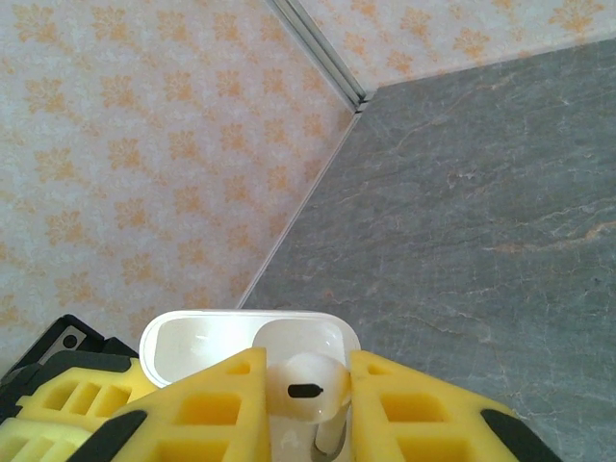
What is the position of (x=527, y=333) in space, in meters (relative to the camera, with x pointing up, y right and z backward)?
(-0.096, 0.196, -0.338)

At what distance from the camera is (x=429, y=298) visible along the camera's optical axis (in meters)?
0.422

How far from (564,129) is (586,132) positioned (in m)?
0.025

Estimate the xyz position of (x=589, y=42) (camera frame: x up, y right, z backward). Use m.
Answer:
(0.238, 0.357, -0.480)

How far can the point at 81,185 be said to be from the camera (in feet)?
1.852

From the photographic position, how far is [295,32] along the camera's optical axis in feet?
2.400

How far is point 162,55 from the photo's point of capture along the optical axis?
0.606 m

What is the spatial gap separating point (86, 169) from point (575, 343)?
643 mm

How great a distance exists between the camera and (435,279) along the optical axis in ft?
1.415

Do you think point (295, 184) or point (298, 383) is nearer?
point (298, 383)

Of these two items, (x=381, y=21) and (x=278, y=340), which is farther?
(x=381, y=21)

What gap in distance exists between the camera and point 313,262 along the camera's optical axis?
1.943 ft

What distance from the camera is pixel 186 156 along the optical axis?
0.652m

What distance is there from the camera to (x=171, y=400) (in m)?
0.067

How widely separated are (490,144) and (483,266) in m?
0.182

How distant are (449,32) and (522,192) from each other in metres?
0.319

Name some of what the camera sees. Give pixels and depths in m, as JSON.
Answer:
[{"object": "grey table", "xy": [481, 192], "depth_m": 0.458}, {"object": "open charging case", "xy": [197, 332], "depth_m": 0.108}]

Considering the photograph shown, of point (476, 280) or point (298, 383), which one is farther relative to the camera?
point (476, 280)
